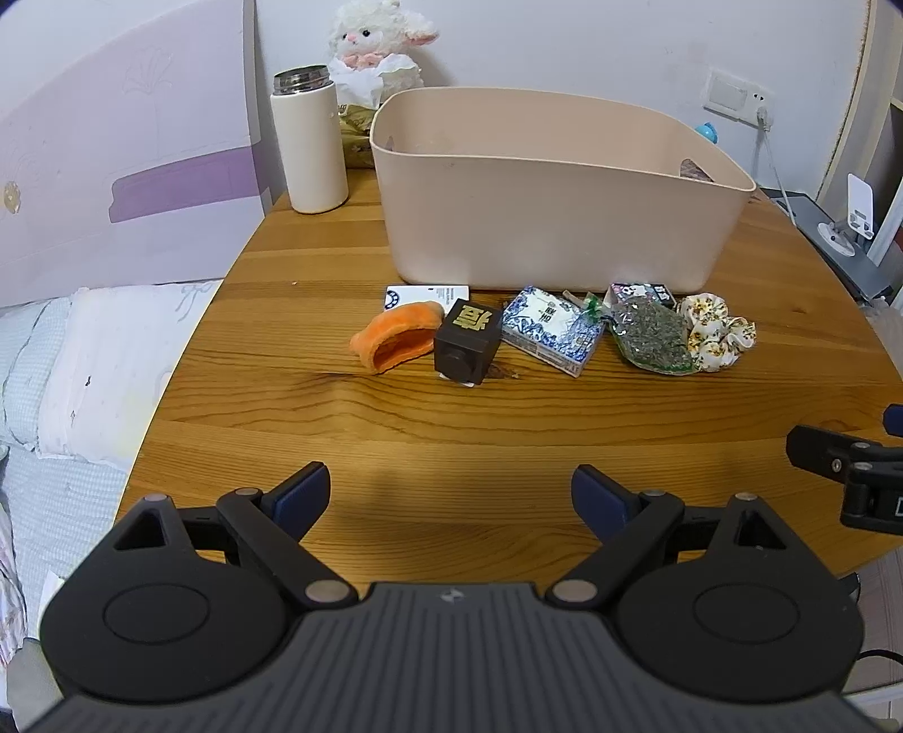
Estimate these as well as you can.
Give three numbers, x, y, z, in m: the position of the blue-white tissue pack relative to the camera, with axes x right, y down, z forward. -> (0.057, -0.028, 0.270)
